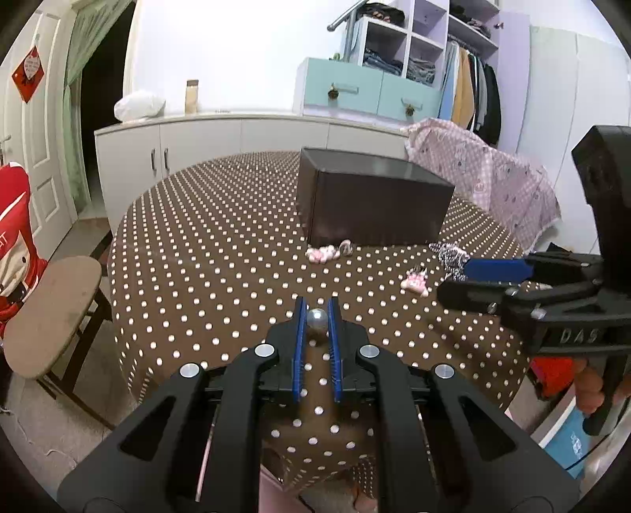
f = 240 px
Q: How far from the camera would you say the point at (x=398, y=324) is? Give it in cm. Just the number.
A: 14.4
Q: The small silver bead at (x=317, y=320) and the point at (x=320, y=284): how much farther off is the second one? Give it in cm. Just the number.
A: 4.5
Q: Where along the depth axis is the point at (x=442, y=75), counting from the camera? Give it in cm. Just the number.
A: 95.7
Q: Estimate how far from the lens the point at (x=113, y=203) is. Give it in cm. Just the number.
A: 89.4
